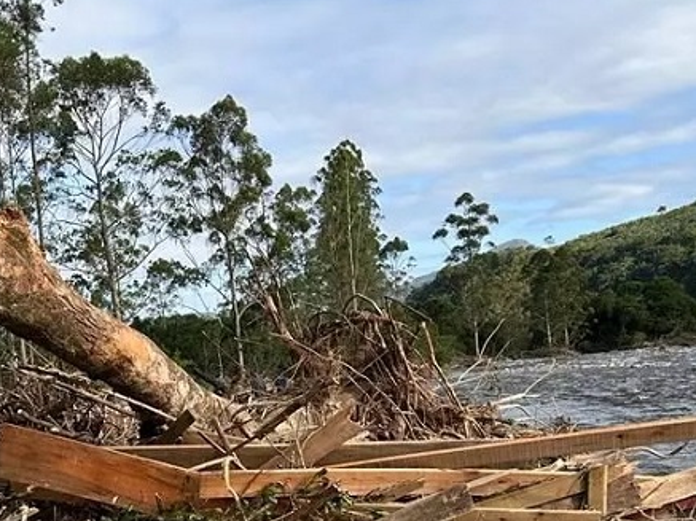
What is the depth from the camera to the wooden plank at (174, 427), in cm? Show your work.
Edges: (189, 410), (161, 444)
Real span across the line of sight ~ 22.2 cm
Span in the image = sqrt((189 - 161)**2 + (444 - 410)**2) = 44 px
Focal length ~ 980 px
Distance = focal length * real span / span in the image = 980 * 22.2 / 44 = 494.5 cm
